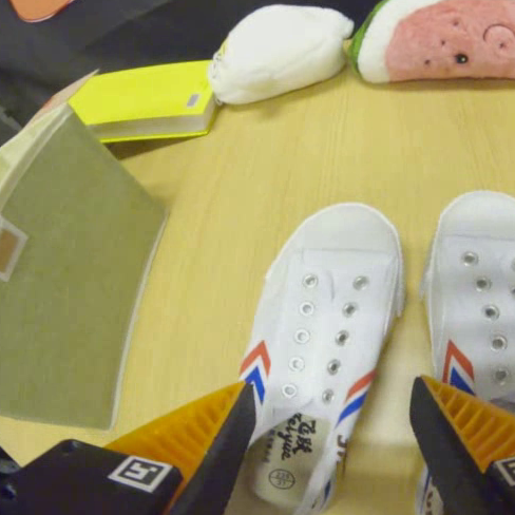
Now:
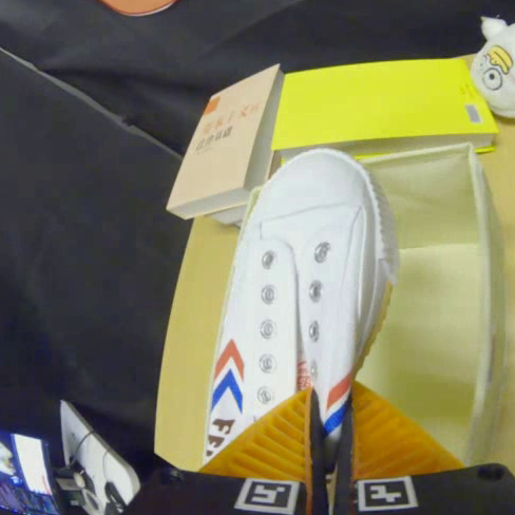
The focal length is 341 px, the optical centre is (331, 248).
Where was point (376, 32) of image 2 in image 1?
[189, 43]
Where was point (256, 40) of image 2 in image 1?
[103, 50]
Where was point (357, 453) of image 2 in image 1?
on the gripper
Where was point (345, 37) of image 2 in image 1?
[165, 48]
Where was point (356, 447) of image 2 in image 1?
on the gripper
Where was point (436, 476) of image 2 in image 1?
on the gripper
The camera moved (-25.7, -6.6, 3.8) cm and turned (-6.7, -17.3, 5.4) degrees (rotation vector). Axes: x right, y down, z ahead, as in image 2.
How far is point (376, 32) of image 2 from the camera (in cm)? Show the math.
Same point in image 1: (189, 43)
Lens distortion: too large to triangulate
Depth by eye ~ 49.5 cm
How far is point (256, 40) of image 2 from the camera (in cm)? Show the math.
Same point in image 1: (103, 50)
Lens distortion: too large to triangulate
Depth by eye ~ 52.6 cm
